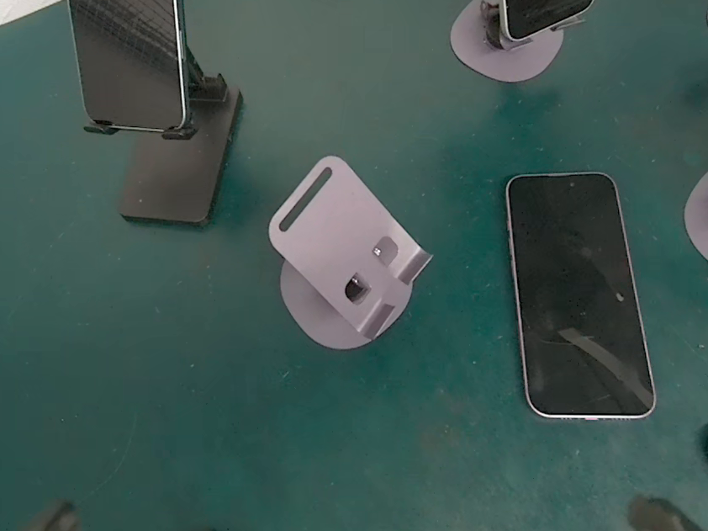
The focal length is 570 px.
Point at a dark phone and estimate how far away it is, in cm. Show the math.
Position in the image: (586, 366)
Edge pixels: (568, 174), (591, 416)
Apparent size = √((591 - 568)² + (416 - 174)²) = 243 px
True size ≈ 14.5 cm
Distance = focal length · true size / apparent size = 570 · 14.5 / 243 = 34.0 cm
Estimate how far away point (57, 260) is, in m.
0.41
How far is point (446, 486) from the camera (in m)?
0.32
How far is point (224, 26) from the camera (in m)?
0.49
